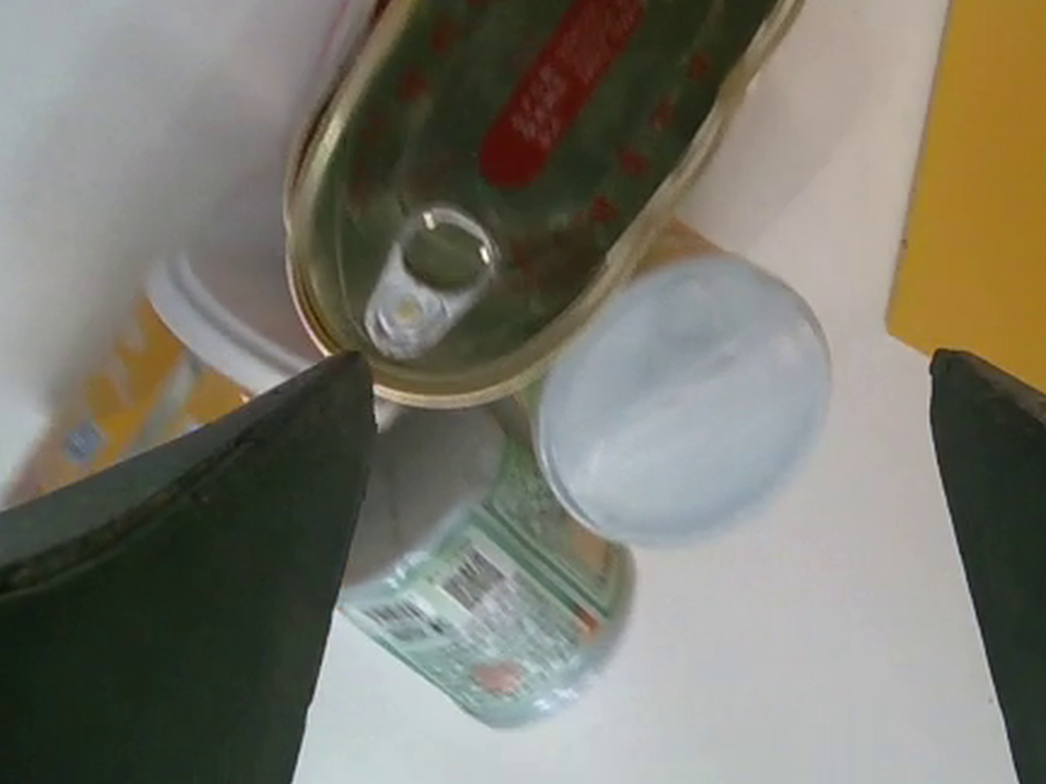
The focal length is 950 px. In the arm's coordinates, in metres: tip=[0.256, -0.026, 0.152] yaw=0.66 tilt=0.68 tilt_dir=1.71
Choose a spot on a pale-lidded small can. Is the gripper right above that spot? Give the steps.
Pale-lidded small can: at (475, 579)
Going straight down, the gripper lands at: (546, 271)
Offset right in the image ≈ -0.018 m
Offset up in the image ≈ -0.086 m
Image right, in the arm's axes = (cos(yaw), sin(yaw)) = (cos(0.66), sin(0.66)) = (0.790, 0.613)
Image up, in the arm's axes = (-sin(yaw), cos(yaw)) = (-0.613, 0.790)
Move = offset right × image right + offset up × image up = -0.018 × (0.790, 0.613) + (-0.086) × (-0.613, 0.790) = (0.038, -0.079) m
Goal = tip + move = (0.256, -0.026) + (0.038, -0.079) = (0.294, -0.105) m
Length of the move = √(0.038² + (-0.079)²) = 0.088 m
Lined up (within 0.02 m)? 0.088 ≥ 0.02, so no
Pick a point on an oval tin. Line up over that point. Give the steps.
Oval tin: at (550, 76)
Going straight down, the gripper lands at: (546, 271)
Offset right in the image ≈ 0.003 m
Offset up in the image ≈ 0.042 m
Image right, in the arm's axes = (cos(yaw), sin(yaw)) = (cos(0.66), sin(0.66)) = (0.790, 0.613)
Image up, in the arm's axes = (-sin(yaw), cos(yaw)) = (-0.613, 0.790)
Move = offset right × image right + offset up × image up = 0.003 × (0.790, 0.613) + 0.042 × (-0.613, 0.790) = (-0.023, 0.035) m
Goal = tip + move = (0.256, -0.026) + (-0.023, 0.035) = (0.233, 0.009) m
Length of the move = √((-0.023)² + 0.035²) = 0.042 m
Lined up before moving (within 0.02 m)? 0.042 ≥ 0.02, so no
